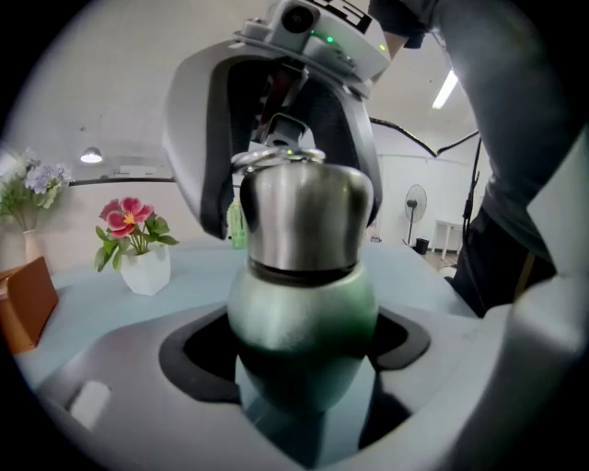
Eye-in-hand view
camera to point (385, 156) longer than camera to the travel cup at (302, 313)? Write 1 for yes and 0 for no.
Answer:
1
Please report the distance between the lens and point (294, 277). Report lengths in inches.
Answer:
2.7 in
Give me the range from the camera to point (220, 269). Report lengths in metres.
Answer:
0.268 m
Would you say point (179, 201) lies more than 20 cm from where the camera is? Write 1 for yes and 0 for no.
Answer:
1
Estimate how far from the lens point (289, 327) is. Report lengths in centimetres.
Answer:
6.3 cm
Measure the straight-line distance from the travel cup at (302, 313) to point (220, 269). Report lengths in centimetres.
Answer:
26.5 cm
